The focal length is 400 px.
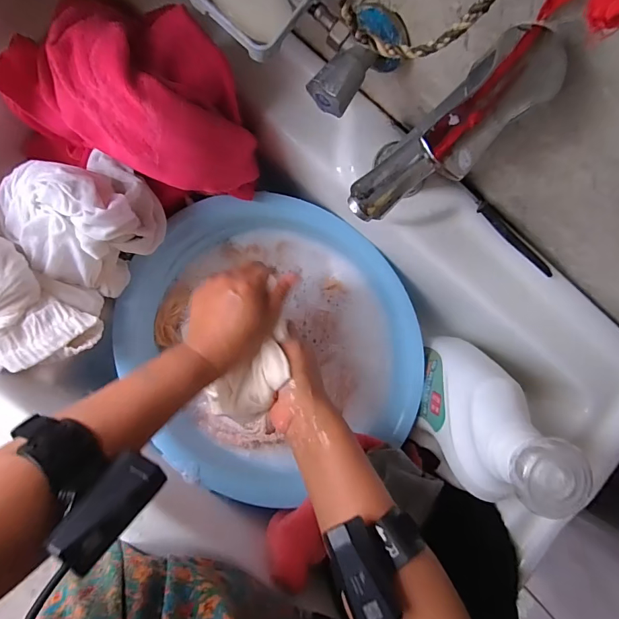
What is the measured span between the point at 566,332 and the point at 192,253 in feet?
1.500

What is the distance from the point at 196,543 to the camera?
1.445 ft

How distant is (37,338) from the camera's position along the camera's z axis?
38.3 cm

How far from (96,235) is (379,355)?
36.8 cm

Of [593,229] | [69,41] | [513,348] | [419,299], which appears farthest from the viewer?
[419,299]

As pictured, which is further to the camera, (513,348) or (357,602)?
(513,348)

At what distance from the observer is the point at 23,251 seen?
38.0 cm

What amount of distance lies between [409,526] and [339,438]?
0.090m

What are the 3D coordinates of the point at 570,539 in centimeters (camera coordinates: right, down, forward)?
(68.8, 60.5, 109.7)

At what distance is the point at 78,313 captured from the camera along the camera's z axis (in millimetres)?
396

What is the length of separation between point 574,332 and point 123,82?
515 millimetres

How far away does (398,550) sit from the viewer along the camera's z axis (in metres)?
0.329

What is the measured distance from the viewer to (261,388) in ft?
1.285

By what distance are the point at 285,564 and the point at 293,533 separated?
28mm

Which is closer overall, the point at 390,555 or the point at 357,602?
the point at 357,602

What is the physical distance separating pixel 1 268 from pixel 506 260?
0.499m

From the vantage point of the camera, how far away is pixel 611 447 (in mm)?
478

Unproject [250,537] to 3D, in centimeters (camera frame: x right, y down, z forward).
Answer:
(-6.7, 25.8, 47.0)

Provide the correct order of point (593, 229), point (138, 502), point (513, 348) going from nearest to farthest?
point (138, 502) < point (593, 229) < point (513, 348)

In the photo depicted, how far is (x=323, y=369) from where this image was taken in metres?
0.549

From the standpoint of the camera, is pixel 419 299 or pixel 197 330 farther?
pixel 419 299

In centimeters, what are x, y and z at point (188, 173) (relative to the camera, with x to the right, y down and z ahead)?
(-11.5, -13.0, 37.7)

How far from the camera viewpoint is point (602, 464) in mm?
480
